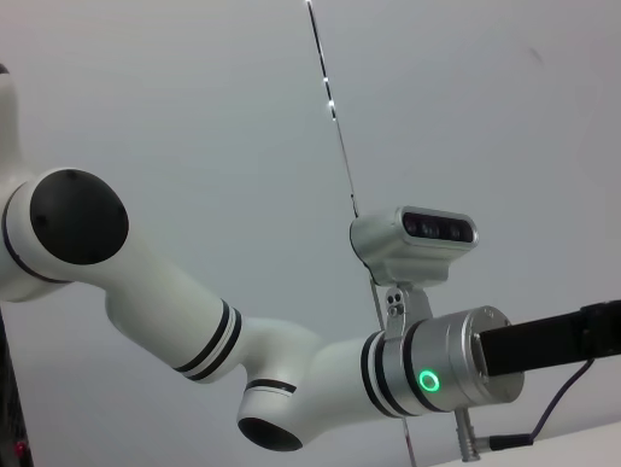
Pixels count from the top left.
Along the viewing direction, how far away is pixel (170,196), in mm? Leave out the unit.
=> 881
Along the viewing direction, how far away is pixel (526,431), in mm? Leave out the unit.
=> 915
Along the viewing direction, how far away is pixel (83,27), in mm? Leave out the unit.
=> 870
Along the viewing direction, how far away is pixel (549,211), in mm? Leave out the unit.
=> 912
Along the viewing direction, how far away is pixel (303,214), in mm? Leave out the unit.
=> 891
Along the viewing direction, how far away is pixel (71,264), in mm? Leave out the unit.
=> 490
